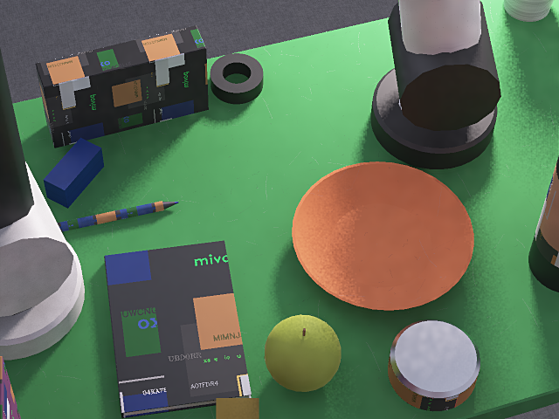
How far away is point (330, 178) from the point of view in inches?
53.85

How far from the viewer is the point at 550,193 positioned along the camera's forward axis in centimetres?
124.0

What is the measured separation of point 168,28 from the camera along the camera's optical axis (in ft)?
9.152

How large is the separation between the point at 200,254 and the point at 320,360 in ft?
0.635

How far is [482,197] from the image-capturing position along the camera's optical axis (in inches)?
54.57

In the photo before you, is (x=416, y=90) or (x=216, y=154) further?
(x=216, y=154)

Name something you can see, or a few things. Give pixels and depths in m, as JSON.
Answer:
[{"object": "book", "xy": [175, 329], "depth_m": 1.270}, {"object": "can", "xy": [433, 365], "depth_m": 1.225}]

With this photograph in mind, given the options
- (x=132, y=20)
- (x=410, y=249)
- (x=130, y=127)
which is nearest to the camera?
(x=410, y=249)

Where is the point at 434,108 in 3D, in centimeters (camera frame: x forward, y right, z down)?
(133.9, 15.8, -10.3)

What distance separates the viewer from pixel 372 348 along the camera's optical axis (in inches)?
50.18

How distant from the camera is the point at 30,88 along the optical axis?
105.57 inches

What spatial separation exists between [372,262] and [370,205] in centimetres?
7.2

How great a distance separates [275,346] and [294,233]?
155mm

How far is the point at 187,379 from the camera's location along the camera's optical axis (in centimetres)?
123.8

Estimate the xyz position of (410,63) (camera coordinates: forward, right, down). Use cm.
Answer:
(131.6, 13.1, -14.7)

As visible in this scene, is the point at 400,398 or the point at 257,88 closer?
the point at 400,398

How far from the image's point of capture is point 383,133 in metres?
1.403

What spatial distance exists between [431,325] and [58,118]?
1.470 feet
